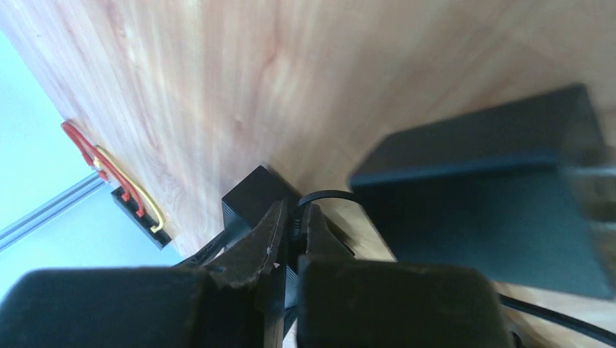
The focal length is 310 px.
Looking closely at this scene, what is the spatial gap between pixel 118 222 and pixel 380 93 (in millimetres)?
884

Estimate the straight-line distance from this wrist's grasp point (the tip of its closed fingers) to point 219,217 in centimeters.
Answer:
17.2

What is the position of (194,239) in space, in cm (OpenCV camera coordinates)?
(-17.2, 10.5, 48.2)

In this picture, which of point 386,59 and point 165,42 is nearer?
point 386,59

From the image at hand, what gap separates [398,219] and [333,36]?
0.179 ft

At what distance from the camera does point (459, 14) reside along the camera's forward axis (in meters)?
0.066

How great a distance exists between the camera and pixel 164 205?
0.463 meters

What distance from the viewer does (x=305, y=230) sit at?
102 millimetres

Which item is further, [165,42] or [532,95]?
[165,42]

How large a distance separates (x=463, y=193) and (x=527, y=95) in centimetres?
2.7

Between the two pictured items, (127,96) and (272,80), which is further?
(127,96)

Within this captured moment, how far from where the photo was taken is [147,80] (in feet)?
0.665

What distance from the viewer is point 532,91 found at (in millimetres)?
66

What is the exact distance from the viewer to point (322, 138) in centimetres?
12.2

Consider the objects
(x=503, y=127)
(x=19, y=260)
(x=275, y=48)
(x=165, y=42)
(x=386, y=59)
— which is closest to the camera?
(x=503, y=127)

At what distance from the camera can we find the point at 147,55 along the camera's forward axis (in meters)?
0.178

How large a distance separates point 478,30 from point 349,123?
0.049m

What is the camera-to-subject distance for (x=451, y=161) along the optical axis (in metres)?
0.063

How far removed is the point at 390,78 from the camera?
0.086 meters

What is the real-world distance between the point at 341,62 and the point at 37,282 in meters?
0.085

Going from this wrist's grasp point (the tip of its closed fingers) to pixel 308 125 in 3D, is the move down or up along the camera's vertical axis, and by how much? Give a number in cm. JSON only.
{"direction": "up", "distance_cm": 3.6}

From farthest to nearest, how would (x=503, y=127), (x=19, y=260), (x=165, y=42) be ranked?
(x=19, y=260) > (x=165, y=42) > (x=503, y=127)

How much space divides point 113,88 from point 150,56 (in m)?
0.115

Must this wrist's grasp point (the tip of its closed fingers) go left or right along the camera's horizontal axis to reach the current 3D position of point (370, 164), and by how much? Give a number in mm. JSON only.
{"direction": "right", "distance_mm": 24}

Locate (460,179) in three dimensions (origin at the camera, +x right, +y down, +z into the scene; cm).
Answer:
(3.0, 0.1, 6.1)

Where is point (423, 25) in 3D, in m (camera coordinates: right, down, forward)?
(0.028, -0.034, 0.072)

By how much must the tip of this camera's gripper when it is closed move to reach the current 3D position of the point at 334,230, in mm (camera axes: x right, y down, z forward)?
(21, 12, 11)
